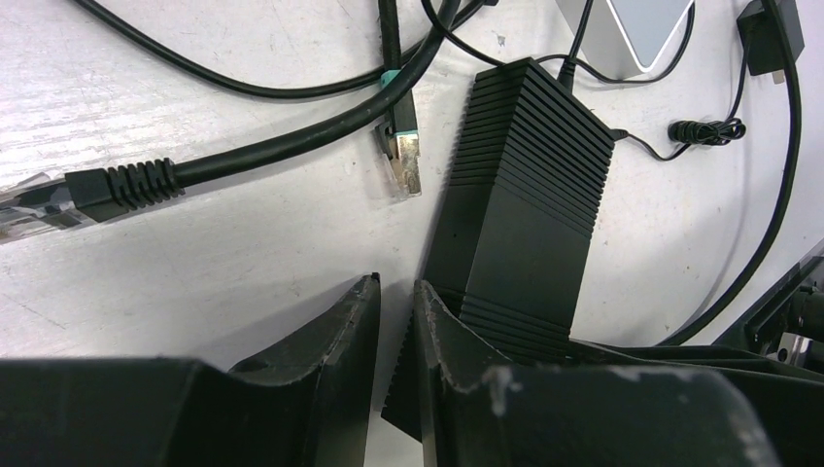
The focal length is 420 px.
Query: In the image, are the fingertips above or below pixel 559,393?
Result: The fingertips appear above pixel 559,393 in the image.
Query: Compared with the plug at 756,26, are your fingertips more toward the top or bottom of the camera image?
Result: The fingertips are closer to the bottom edge than the plug at 756,26.
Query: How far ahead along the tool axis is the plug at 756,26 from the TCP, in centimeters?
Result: About 23.6 cm.
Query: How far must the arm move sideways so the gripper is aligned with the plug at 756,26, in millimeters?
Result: Approximately 258 mm right.
